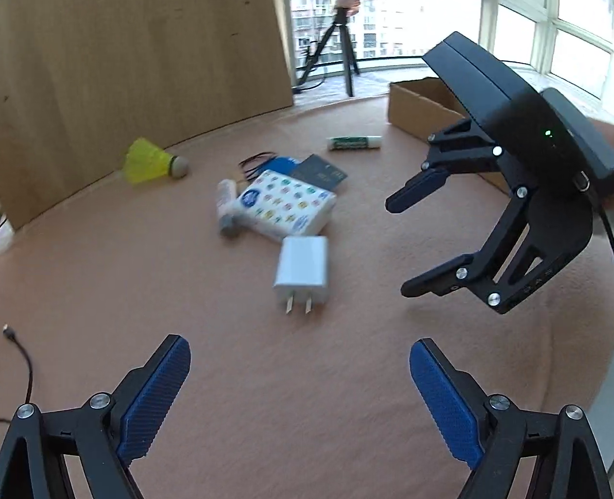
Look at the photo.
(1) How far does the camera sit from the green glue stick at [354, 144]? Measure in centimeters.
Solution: 35.6
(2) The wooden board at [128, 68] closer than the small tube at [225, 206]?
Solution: No.
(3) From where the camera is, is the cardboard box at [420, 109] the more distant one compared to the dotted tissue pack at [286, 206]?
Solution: Yes.
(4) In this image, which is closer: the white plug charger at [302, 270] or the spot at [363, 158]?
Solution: white plug charger at [302, 270]
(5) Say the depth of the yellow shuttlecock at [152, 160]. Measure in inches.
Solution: 12.8
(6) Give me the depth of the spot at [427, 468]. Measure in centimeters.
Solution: 12.8
